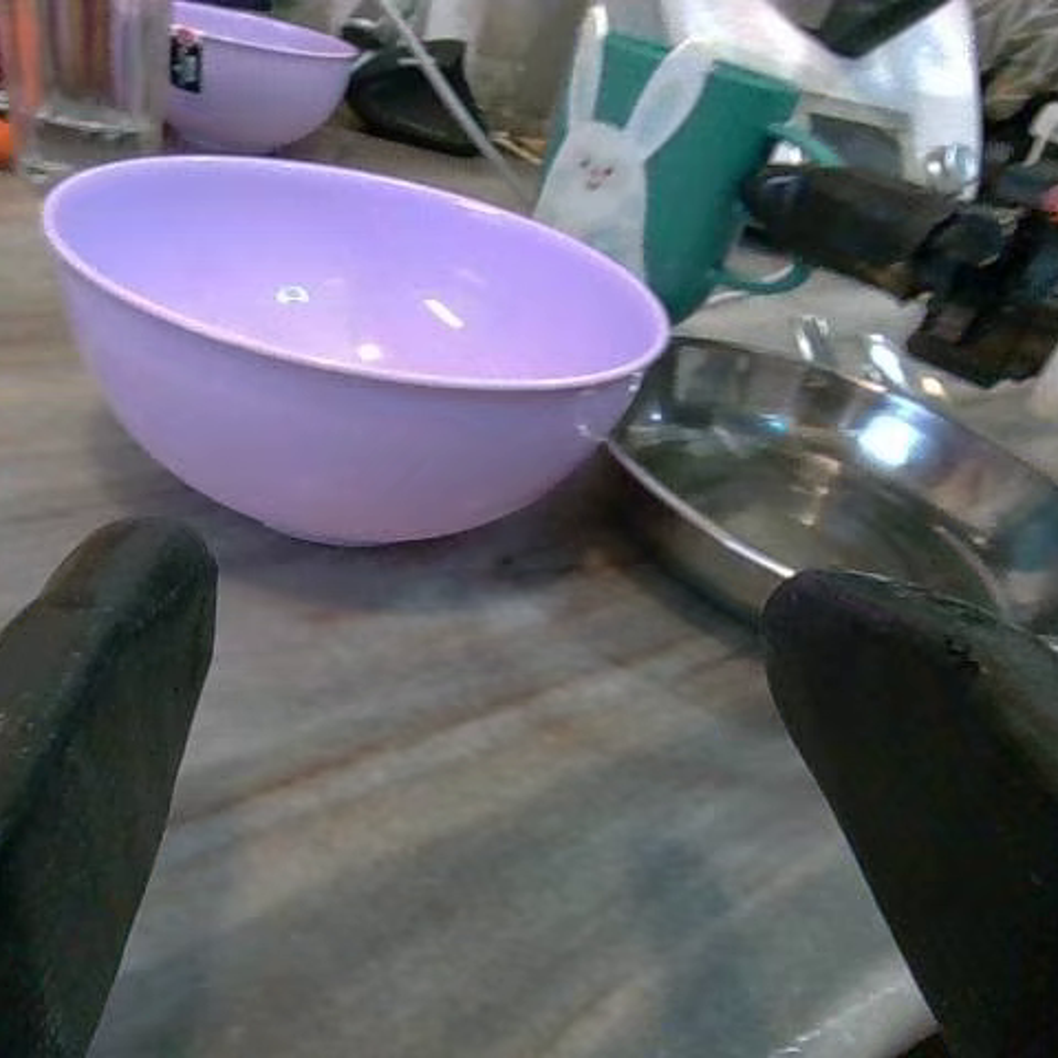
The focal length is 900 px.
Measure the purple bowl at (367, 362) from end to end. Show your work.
Actual size: about 11.5 cm
Edges: (67, 302), (622, 413)
Size in pixels = sqrt((622 - 67)^2 + (413 - 302)^2) = 566 px
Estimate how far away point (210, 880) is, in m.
0.137
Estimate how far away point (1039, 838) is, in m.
0.063
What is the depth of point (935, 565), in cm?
26.4
